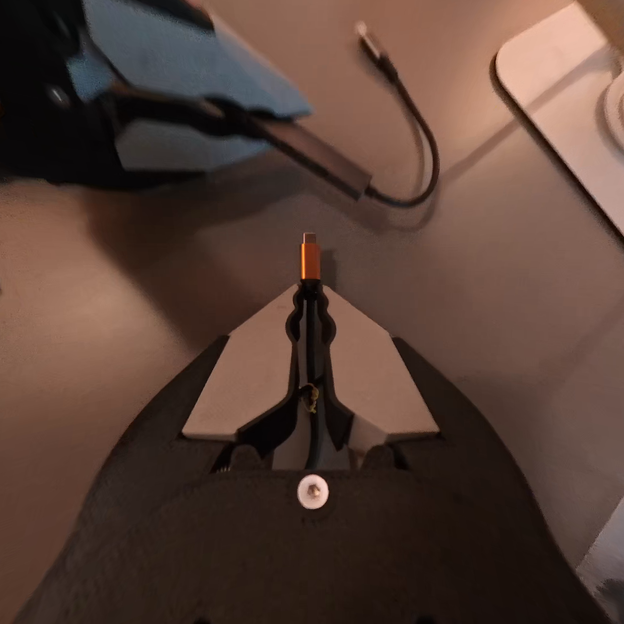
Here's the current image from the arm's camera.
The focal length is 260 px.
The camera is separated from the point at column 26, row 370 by 144 millimetres.
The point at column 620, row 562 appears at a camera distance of 158 millimetres.
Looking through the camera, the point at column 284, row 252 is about 168 millimetres away.
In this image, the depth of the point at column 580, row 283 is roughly 184 millimetres.
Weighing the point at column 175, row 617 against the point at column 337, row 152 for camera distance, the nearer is the point at column 175, row 617.
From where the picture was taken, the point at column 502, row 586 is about 39 millimetres away.
